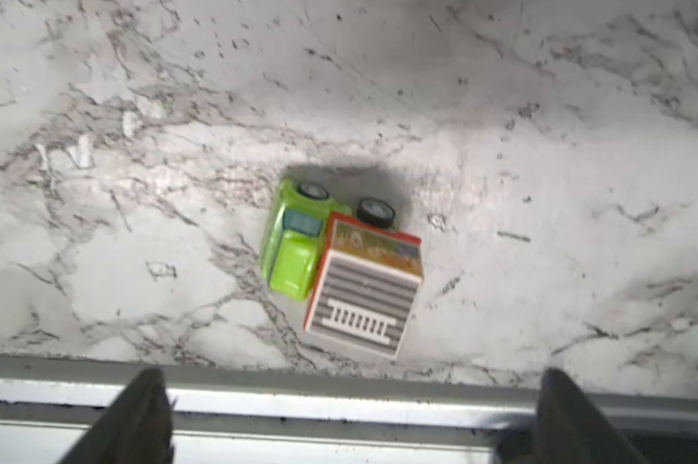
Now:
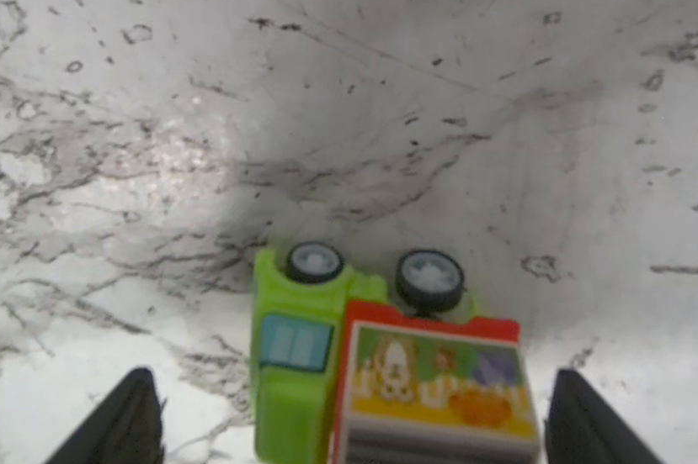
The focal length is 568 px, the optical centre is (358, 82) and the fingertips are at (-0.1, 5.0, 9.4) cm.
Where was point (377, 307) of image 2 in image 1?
[347, 217]
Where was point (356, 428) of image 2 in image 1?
[334, 258]
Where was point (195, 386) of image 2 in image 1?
[217, 266]
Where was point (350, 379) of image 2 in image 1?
[332, 242]
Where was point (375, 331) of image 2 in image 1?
[346, 225]
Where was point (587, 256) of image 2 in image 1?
[464, 219]
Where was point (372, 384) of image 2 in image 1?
[344, 242]
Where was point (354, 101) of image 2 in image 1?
[351, 105]
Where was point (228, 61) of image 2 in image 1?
[287, 69]
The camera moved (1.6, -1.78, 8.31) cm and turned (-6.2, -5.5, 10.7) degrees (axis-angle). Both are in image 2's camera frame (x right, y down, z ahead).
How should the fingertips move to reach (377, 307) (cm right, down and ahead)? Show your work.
Same point in image 1: (347, 217)
Lens distortion: small
With the camera's turn undone = (347, 217) rotated by (6.2, 5.5, -10.7) degrees = (420, 149)
Disparity in y = 149 − 307 = -158 px
Pixels from centre = 149 − 82 = 67 px
Depth = (focal length × move down − pixels from centre × move ahead) / disparity = (568 × (-1.78) − 67 × 8.31) / (-158) = (-1011.04 − 556.77) / (-158) = -1567.81 / (-158) = 9.9 cm
Right of the camera ≈ 0.3 cm
Down from the camera ≈ 3.7 cm
From the fingertips = (right, down, depth) − fingertips = (0.3, 3.7, 9.9) − (-0.1, 5.0, 9.4) = (0.4, -1.3, 0.5) cm
Between the fingers? maybe
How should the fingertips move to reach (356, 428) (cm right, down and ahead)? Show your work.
Same point in image 1: (334, 258)
Lens distortion: small
With the camera's turn undone = (334, 258) rotated by (6.2, 5.5, -10.7) degrees = (415, 190)
Disparity in y = 190 − 428 = -238 px
Pixels from centre = 190 − 82 = 108 px
Depth = (focal length × move down − pixels from centre × move ahead) / disparity = (568 × (-1.78) − 108 × 8.31) / (-238) = (-1011.04 − 897.48) / (-238) = -1908.52 / (-238) = 8.0 cm
Right of the camera ≈ 0.0 cm
Down from the camera ≈ 4.6 cm
From the fingertips = (right, down, depth) − fingertips = (0.0, 4.6, 8.0) − (-0.1, 5.0, 9.4) = (0.1, -0.4, -1.4) cm
Between the fingers? maybe
